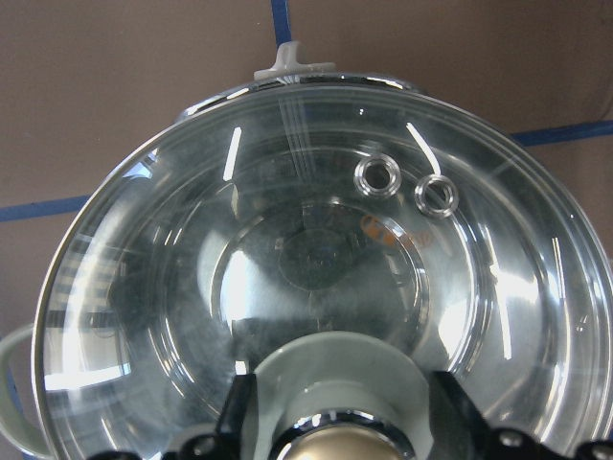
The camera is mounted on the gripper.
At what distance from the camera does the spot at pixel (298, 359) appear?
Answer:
roughly 0.151m
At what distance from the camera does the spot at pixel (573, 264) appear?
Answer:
roughly 0.176m
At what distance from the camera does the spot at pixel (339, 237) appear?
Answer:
roughly 0.248m
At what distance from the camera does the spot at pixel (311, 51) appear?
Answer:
roughly 0.282m
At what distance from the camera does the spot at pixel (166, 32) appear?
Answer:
roughly 0.278m
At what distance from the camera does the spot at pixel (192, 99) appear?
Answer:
roughly 0.287m
